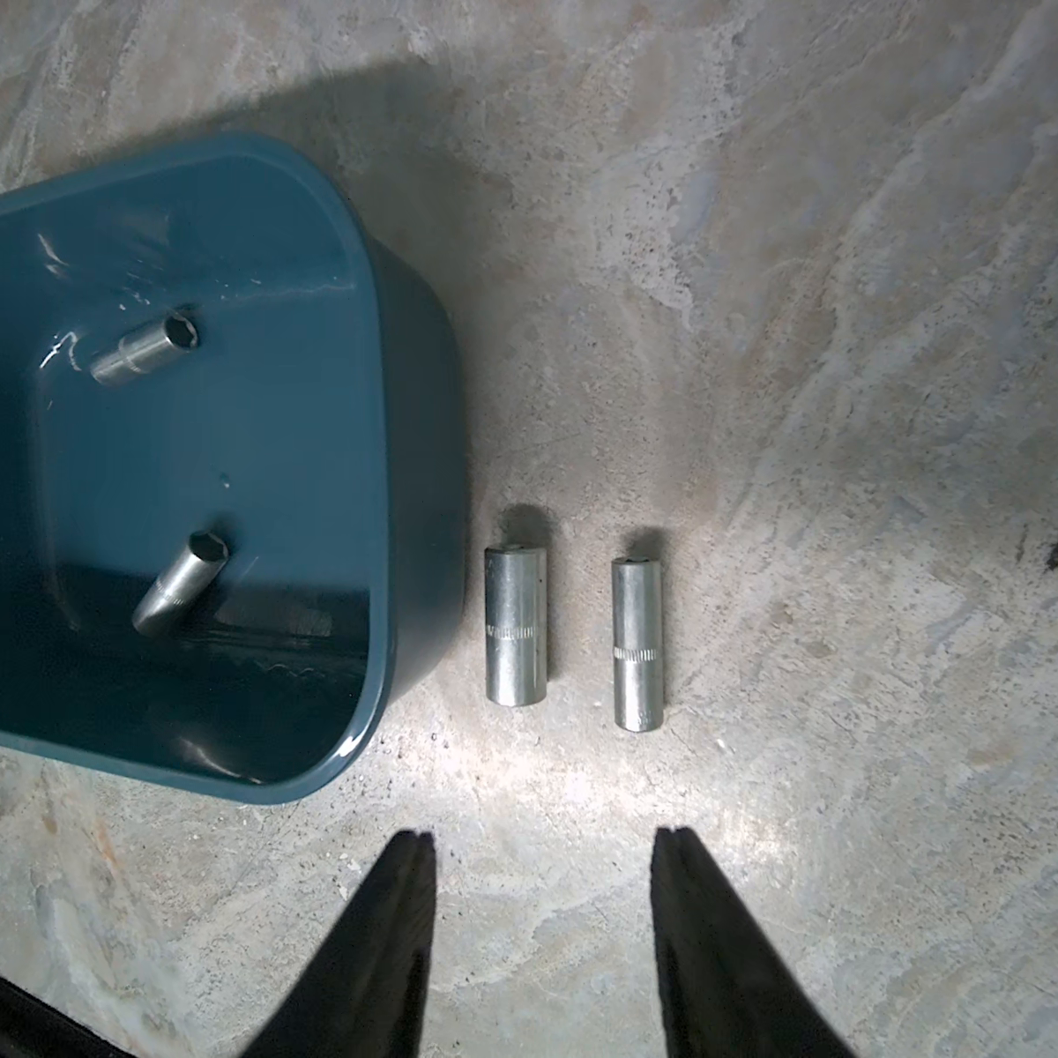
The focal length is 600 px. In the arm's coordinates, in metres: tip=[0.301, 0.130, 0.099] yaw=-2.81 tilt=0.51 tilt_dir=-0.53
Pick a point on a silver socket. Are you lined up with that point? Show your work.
Silver socket: at (515, 567)
Spot straight below the gripper: (633, 683)
Error right in the image: about -0.035 m
Error up in the image: about 0.031 m
Image right, in the arm's axes = (cos(yaw), sin(yaw)) = (cos(-2.81), sin(-2.81)) = (-0.946, -0.326)
Image up, in the arm's axes = (-sin(yaw), cos(yaw)) = (0.326, -0.946)
Move = error right * image right + error up * image up = -0.035 * (-0.946, -0.326) + 0.031 * (0.326, -0.946) = (0.043, -0.018) m
Goal = tip + move = (0.301, 0.130) + (0.043, -0.018) = (0.344, 0.112) m
Distance to move = sqrt(0.043^2 + (-0.018)^2) = 0.047 m
Lined up (within 0.02 m)? 0.047 >= 0.02, so no
